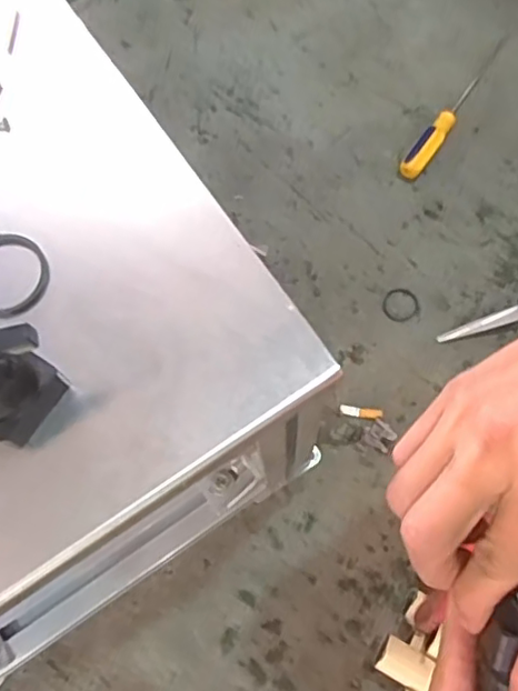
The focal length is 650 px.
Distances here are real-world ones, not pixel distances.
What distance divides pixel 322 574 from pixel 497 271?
0.340m

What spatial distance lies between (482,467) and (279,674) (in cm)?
39.6

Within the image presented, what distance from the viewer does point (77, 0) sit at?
30.65 inches

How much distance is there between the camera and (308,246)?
0.668 m

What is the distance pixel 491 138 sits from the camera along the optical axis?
0.695 meters

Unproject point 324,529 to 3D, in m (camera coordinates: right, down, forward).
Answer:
(0.060, 0.165, 0.579)

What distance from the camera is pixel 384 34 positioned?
0.740m

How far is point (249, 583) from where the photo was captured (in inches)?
22.20

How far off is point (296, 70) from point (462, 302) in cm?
32.6

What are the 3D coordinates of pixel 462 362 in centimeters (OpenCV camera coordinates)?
(19.7, 1.7, 61.8)

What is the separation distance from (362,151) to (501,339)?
0.810 ft

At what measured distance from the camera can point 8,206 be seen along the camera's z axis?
0.946 feet

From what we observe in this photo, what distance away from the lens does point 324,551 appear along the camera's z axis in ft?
1.880

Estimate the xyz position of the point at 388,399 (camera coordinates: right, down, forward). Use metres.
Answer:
(0.124, 0.051, 0.612)

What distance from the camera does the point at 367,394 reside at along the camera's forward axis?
0.613 meters

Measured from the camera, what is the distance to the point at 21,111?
11.50 inches
